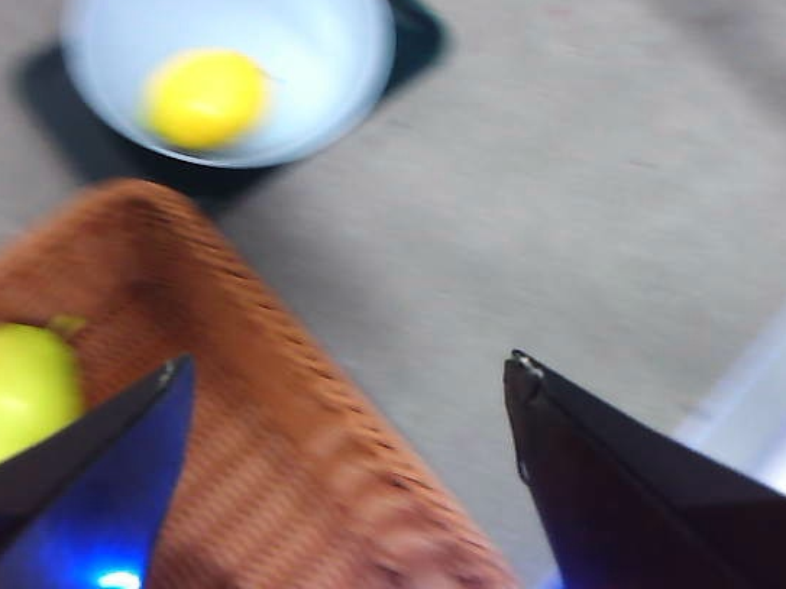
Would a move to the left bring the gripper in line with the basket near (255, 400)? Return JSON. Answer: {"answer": true}
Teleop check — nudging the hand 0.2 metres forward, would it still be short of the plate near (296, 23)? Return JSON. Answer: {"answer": true}
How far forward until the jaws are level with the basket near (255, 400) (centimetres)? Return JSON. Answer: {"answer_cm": 20}
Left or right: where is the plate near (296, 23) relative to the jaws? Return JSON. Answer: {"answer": "left"}
